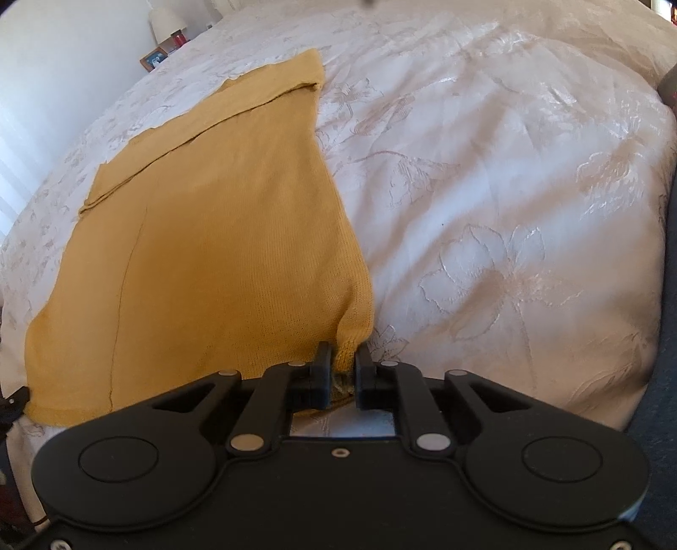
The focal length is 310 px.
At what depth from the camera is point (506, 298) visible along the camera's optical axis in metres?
0.130

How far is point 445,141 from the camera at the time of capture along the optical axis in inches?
7.56

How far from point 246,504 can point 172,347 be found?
0.541 feet

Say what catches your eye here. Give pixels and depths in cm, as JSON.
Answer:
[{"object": "white floral-embroidered bedspread", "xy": [508, 169], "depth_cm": 16.1}]

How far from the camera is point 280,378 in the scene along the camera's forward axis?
0.286 feet

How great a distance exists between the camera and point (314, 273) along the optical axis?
6.74 inches

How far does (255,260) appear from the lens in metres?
0.190

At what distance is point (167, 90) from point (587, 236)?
827 millimetres

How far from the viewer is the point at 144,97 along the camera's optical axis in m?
0.647

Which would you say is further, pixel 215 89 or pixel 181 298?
pixel 215 89

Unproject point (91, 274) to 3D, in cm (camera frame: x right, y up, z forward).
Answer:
(-27.0, 0.5, 26.0)

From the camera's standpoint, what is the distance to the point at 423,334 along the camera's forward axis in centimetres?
13.7

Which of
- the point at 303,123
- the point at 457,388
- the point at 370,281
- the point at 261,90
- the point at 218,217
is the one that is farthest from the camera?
the point at 261,90

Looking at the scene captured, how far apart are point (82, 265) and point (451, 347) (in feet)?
1.277

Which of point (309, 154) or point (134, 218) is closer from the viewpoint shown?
point (309, 154)

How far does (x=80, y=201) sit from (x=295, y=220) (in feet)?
1.645

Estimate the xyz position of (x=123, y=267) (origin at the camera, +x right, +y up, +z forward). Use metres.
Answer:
(-0.199, 0.011, 0.237)

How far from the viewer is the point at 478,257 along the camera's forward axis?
0.145 m
